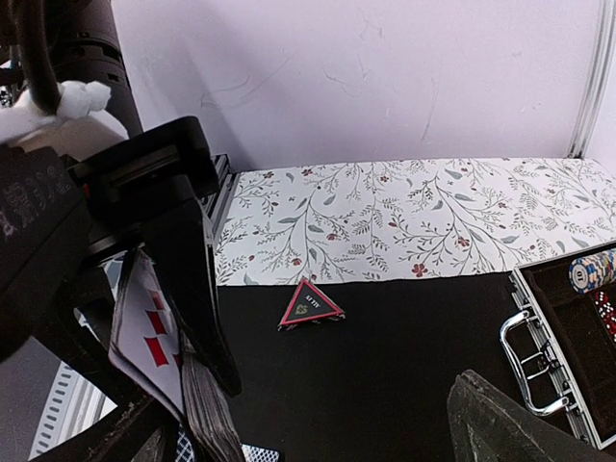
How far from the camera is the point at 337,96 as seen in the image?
52.2 centimetres

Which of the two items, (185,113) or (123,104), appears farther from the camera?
(185,113)

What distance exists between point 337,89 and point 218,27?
22.4 cm

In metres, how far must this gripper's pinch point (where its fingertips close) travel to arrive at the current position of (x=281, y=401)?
0.196

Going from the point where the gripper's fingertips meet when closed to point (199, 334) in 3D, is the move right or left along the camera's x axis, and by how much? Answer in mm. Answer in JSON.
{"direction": "left", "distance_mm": 38}

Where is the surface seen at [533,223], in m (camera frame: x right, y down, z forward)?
(0.308, -0.008, 0.379)

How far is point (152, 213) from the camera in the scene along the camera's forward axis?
0.297ft

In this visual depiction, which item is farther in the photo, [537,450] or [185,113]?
[185,113]

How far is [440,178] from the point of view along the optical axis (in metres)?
0.473

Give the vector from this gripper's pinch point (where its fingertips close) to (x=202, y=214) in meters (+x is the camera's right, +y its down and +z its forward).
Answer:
(-0.034, -0.057, 0.002)

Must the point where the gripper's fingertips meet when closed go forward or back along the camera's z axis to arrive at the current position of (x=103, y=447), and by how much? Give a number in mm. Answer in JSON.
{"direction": "back", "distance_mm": 40}

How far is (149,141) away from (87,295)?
6.8 centimetres

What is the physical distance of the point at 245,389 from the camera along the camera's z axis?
0.891ft

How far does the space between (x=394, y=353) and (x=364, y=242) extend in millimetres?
150

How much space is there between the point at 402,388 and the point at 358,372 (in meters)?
0.043

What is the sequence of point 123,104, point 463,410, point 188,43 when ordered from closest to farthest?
point 463,410, point 123,104, point 188,43

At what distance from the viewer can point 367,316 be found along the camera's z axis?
0.317 m

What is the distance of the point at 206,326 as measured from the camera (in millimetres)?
101

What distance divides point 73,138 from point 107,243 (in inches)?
1.56

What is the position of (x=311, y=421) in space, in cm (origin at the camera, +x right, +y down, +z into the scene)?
(0.1, 16.2, 24.4)

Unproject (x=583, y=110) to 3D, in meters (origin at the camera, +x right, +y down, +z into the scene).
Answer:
(0.550, -0.239, 0.467)

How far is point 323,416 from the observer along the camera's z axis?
247mm

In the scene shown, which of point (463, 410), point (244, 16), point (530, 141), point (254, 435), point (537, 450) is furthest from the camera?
point (530, 141)

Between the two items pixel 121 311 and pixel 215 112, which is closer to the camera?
pixel 121 311

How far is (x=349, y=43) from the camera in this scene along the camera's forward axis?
0.459 metres

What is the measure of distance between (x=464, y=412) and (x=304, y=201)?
398 mm

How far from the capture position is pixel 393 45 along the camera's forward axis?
1.494ft
